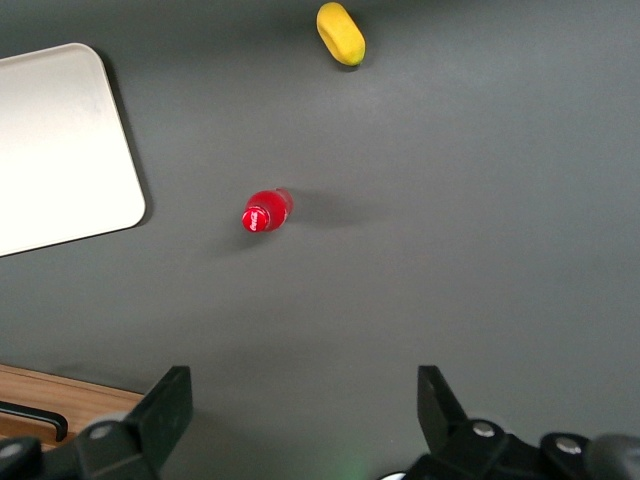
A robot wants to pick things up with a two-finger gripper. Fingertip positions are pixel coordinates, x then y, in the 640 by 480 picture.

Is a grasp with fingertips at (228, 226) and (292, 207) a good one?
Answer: Yes

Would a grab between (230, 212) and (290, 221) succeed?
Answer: Yes

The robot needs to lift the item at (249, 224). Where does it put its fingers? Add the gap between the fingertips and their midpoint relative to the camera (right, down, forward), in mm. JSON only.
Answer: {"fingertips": [[233, 206], [289, 218]], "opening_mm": 69, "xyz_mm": [-76, -34, 464]}

